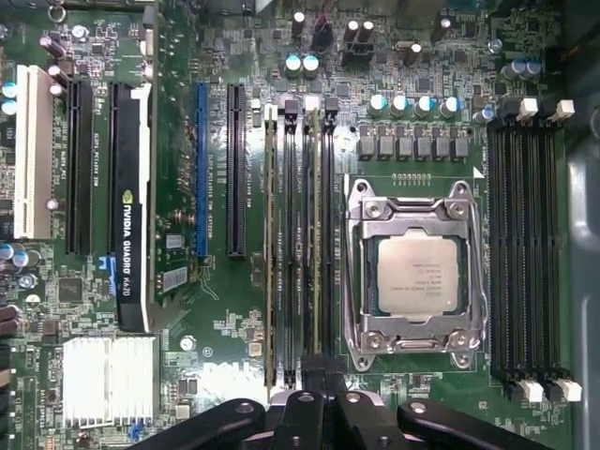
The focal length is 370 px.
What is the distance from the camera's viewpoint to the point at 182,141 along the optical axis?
160 millimetres

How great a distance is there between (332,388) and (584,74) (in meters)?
0.213

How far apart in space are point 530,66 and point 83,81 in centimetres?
23.8

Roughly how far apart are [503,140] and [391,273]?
9.8 cm

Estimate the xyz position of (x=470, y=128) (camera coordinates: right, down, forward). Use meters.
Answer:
(0.097, -0.057, 0.207)

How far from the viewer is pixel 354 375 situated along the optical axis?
200 mm

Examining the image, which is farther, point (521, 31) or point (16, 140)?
point (521, 31)

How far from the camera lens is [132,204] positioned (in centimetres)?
12.8

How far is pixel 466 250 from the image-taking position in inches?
7.86

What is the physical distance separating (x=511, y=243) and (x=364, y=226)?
0.275 feet

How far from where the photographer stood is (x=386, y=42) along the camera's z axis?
0.207m

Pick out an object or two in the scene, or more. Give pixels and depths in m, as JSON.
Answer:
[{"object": "processor", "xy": [414, 274], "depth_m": 0.196}]

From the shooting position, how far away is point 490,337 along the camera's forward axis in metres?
0.204

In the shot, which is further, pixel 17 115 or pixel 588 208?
pixel 588 208

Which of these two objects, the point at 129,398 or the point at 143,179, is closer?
the point at 143,179

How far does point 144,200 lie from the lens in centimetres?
12.8

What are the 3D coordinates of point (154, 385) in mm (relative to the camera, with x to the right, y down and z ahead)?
(-73, 79, 187)

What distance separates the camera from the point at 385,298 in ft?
0.640
